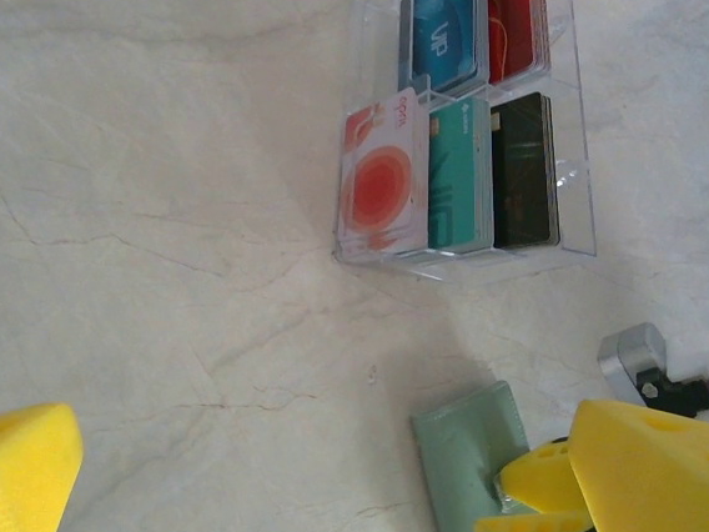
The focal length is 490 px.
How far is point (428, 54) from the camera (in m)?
0.30
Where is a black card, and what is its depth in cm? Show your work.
Location: (524, 191)
Edges: (493, 171), (553, 169)
Size in the image = sqrt((553 - 493)^2 + (171 - 169)^2) = 60 px
Real size: about 3.0 cm
Distance = focal length * real size / size in the image = 490 * 3.0 / 60 = 24.5 cm
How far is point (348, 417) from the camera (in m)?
0.28
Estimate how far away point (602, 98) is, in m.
0.45
